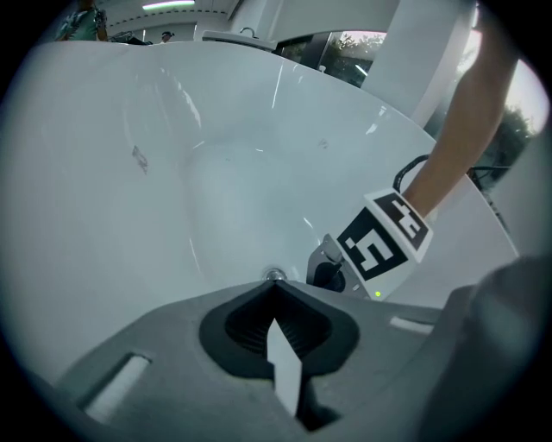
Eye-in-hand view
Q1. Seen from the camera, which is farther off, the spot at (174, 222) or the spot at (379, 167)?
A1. spot at (174, 222)

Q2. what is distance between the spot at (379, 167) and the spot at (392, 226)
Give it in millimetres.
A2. 293

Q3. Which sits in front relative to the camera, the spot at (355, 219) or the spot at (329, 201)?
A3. spot at (355, 219)

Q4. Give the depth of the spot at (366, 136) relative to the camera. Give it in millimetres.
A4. 274

